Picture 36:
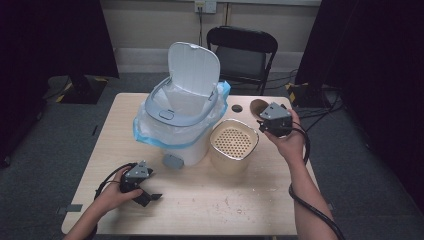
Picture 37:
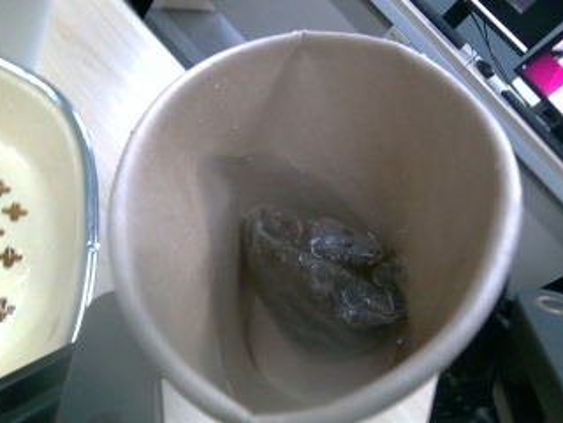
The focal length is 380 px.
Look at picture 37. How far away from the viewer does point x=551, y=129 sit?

57.6 inches.

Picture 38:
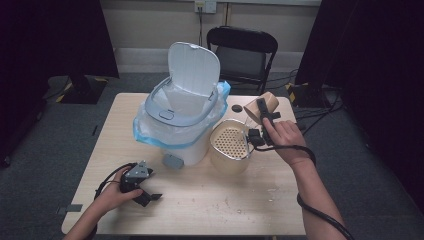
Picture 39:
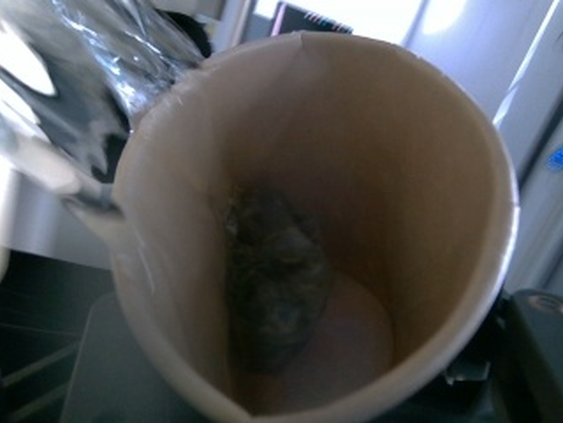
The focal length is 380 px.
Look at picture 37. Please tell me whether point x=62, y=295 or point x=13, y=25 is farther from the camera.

point x=13, y=25

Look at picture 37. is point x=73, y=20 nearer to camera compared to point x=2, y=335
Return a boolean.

False

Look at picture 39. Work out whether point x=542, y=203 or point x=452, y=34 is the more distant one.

Point x=542, y=203.

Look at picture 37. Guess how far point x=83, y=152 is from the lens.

Somewhere near 5.4 inches.

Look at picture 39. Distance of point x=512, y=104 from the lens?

About 60.4 inches from the camera.

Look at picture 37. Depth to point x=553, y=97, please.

Somewhere near 56.5 inches.

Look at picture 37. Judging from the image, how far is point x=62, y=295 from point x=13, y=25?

The distance is about 5.6 inches.

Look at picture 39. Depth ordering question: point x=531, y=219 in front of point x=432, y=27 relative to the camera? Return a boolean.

False

